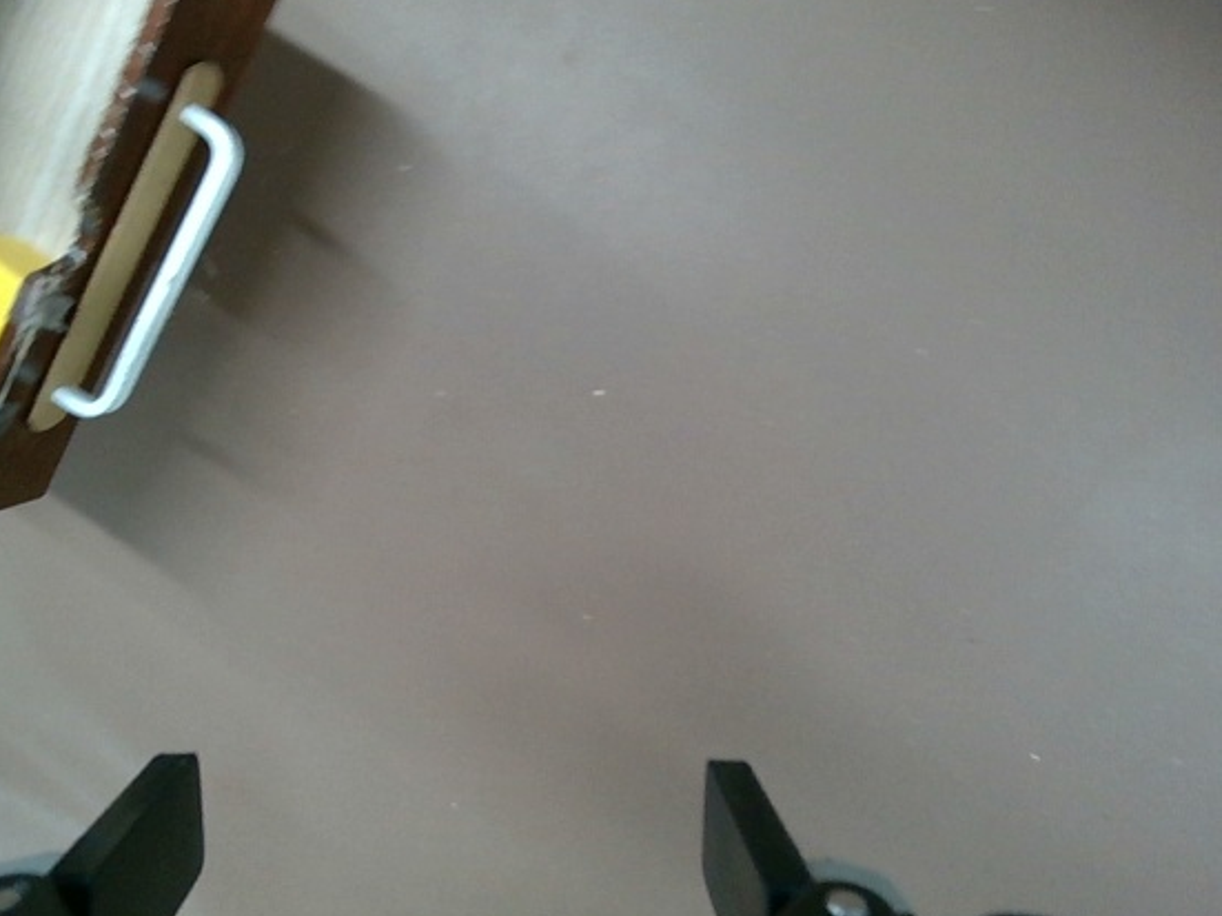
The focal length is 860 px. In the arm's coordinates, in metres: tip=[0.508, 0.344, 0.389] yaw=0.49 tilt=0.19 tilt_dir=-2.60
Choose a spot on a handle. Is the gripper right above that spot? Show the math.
Handle: pixel (182, 258)
Going straight down, the gripper lands at: (614, 485)
Offset right in the image ≈ -0.202 m
Offset up in the image ≈ 0.131 m
Image right, in the arm's axes = (cos(yaw), sin(yaw)) = (cos(0.49), sin(0.49)) = (0.882, 0.471)
Image up, in the arm's axes = (-sin(yaw), cos(yaw)) = (-0.471, 0.882)
Move = offset right · image right + offset up · image up = -0.202 · (0.882, 0.471) + 0.131 · (-0.471, 0.882) = (-0.240, 0.020) m
Goal = tip + move = (0.508, 0.344) + (-0.240, 0.020) = (0.268, 0.364) m
Length of the move = √((-0.240)² + 0.020²) = 0.241 m
Lined up (within 0.02 m)? 0.241 ≥ 0.02, so no
